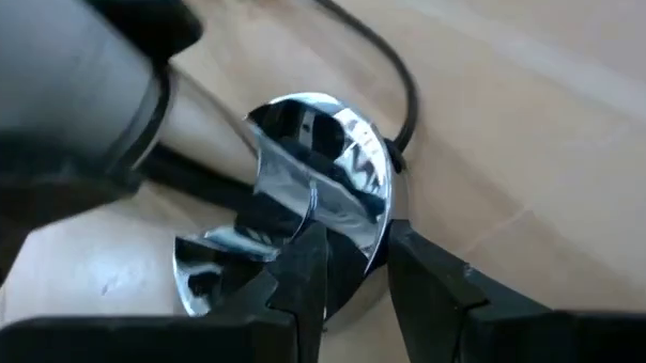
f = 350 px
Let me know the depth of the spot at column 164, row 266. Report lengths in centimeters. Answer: 18.0 cm
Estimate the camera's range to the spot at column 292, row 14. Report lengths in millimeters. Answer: 203 mm
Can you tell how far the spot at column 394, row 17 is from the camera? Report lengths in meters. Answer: 0.159 m
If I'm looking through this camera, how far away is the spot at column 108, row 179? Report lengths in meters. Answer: 0.084 m
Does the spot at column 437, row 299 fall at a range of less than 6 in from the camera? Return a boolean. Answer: true
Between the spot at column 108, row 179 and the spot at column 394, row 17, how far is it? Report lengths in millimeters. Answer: 136 mm
